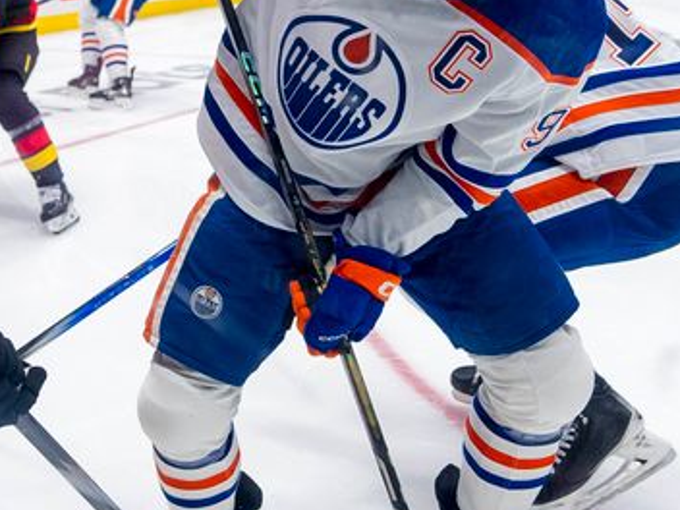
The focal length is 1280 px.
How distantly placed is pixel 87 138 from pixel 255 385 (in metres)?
2.45

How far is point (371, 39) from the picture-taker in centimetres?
165

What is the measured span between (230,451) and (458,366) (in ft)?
3.63

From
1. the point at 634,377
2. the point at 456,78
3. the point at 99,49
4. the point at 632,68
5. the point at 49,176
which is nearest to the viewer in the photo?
the point at 456,78

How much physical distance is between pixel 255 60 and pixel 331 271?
326 mm

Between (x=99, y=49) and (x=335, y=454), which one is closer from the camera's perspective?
(x=335, y=454)

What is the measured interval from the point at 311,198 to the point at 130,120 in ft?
11.2

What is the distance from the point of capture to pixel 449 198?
1.71 m

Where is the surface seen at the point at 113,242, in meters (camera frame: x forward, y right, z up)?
(3.67, -0.66, 0.04)

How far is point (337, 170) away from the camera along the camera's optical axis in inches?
71.3

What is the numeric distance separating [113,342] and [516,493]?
122 cm

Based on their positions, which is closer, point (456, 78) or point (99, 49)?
point (456, 78)

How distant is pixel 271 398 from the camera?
8.67 ft

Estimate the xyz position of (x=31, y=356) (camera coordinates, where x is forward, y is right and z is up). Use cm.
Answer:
(264, -64, -21)

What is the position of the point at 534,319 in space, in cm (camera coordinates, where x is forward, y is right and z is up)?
(178, 27, -9)

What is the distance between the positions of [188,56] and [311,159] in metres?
4.39

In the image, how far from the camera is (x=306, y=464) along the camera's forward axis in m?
2.36

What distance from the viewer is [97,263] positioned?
3.46 meters

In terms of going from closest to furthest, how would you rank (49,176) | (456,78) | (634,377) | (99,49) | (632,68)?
(456,78) → (632,68) → (634,377) → (49,176) → (99,49)

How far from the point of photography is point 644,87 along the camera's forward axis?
2.26 meters

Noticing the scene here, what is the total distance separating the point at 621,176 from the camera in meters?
2.33

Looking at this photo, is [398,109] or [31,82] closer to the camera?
[398,109]

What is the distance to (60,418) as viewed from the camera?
243 centimetres
